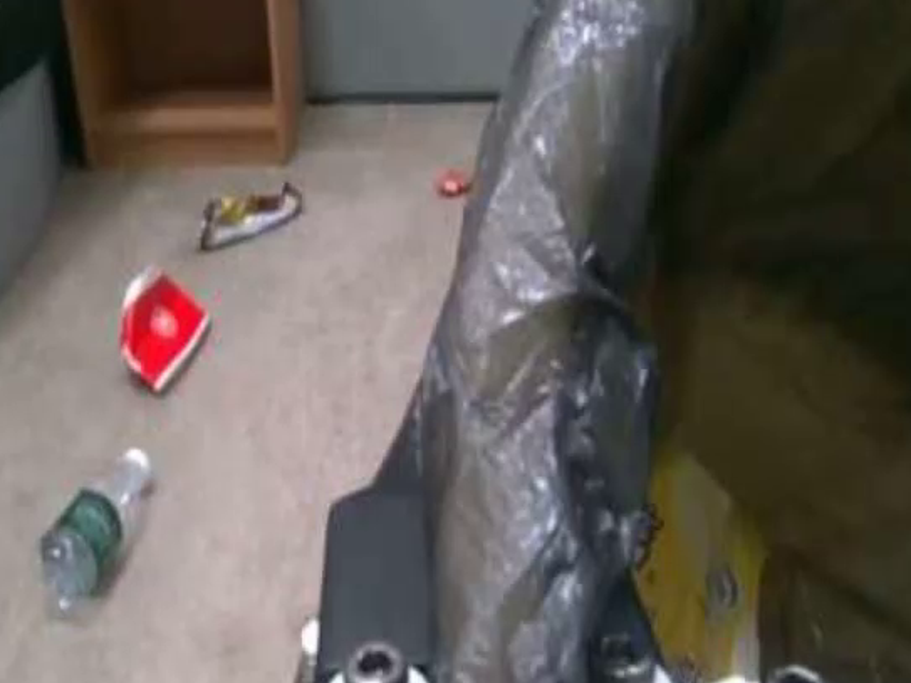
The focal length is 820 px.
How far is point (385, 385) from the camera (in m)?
1.02
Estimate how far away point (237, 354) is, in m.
1.08
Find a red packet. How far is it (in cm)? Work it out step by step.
Pixel: (161, 316)
Opposite edges: (126, 359), (187, 292)
Apparent size = √((187 − 126)² + (359 − 292)²) = 91 px
Real size ≈ 11.5 cm
Depth = focal length × real size / apparent size = 820 × 11.5 / 91 = 103.6 cm
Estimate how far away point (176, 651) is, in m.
0.72
